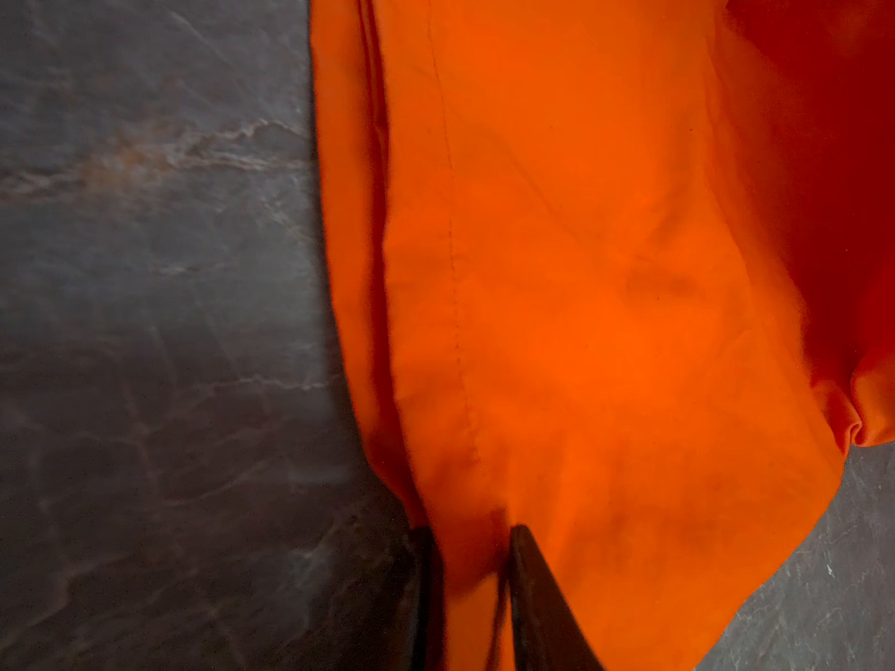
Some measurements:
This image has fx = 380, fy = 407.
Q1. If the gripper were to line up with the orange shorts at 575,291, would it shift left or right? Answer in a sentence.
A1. To reach the orange shorts at 575,291, the hand has to go right.

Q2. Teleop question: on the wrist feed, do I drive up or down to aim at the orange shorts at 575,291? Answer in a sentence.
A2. To face the orange shorts at 575,291 head-on, the arm should shift in its camera frame up.

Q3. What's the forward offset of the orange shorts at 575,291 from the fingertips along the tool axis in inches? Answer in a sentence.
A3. Only counting the approach direction, the orange shorts at 575,291 are forward of the fingertip plane by 2.0 inches.

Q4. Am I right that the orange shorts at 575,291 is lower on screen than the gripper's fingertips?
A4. No.

